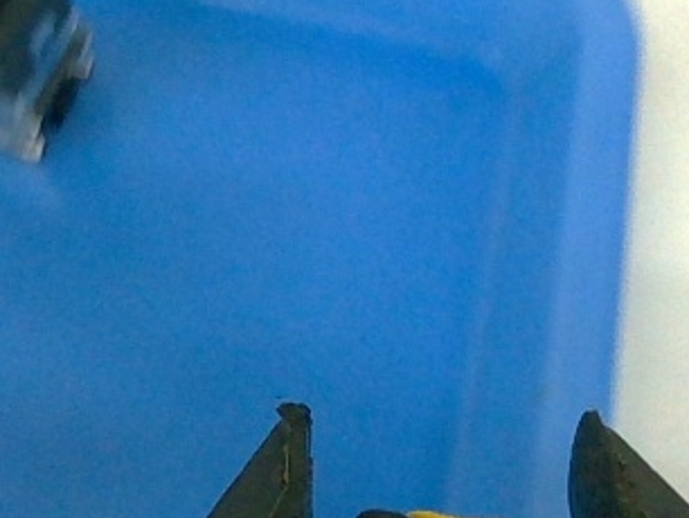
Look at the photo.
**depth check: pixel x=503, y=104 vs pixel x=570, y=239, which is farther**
pixel x=503, y=104

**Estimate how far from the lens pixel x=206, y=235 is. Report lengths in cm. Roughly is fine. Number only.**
21

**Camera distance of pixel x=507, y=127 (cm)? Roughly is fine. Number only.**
22

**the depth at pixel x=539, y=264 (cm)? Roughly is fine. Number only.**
19

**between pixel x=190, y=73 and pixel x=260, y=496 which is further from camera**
pixel x=190, y=73

